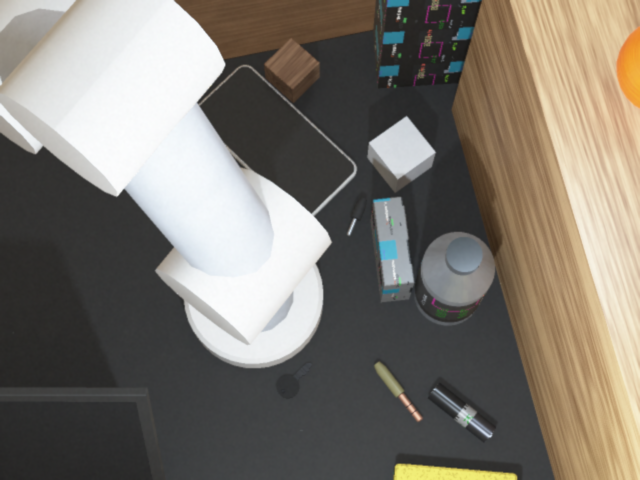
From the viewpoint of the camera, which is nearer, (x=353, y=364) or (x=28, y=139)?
(x=28, y=139)

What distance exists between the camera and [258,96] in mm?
1220

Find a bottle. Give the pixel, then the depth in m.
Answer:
(453,278), 1.051 m

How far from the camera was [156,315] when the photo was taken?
1174 mm

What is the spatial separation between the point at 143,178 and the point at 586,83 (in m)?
0.318

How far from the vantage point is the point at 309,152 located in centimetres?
120.6

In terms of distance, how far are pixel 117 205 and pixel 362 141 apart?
0.800ft

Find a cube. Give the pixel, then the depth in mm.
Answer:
[292,70], 1195 mm

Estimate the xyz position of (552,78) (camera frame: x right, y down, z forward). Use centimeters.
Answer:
(16.4, -11.4, 88.6)

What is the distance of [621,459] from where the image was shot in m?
0.885

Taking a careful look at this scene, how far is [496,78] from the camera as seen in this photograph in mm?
1000

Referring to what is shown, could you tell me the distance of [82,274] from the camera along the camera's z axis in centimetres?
118.5

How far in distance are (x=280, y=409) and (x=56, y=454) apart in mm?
218

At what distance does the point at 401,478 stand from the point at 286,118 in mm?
361

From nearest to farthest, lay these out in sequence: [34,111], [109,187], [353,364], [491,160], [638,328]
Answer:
[34,111] < [109,187] < [638,328] < [491,160] < [353,364]

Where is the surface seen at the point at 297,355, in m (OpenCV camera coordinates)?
(-0.021, 0.107, 1.165)

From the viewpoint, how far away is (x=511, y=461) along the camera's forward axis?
44.87 inches

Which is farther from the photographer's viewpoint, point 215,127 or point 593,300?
point 215,127

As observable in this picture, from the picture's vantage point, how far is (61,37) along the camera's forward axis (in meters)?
0.747
